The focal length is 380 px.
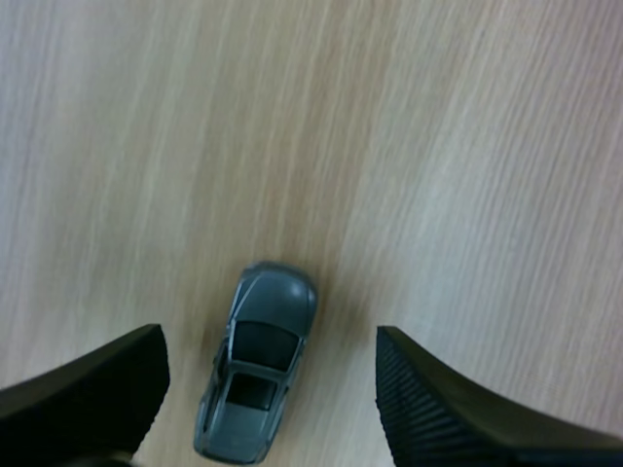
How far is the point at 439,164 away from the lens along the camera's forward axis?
12.9 centimetres

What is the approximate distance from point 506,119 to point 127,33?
5.04 inches

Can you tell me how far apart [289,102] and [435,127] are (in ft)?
0.16

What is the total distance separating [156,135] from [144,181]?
1.6 cm

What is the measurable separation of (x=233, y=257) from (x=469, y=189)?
0.09 meters

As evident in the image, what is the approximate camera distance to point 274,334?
11.7 cm

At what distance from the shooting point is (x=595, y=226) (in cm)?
13.5

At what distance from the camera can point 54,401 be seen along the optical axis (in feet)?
0.22

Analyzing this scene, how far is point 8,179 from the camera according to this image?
122 millimetres

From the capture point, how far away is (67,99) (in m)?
0.12

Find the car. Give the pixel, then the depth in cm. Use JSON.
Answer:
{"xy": [259, 384], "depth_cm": 11.4}

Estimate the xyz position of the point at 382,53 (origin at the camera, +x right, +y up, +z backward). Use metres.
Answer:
(0.022, 0.061, -0.123)

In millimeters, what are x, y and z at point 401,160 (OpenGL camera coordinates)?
(30, 26, -128)

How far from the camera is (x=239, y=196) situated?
12.7 centimetres

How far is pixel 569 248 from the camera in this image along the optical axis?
0.444 ft
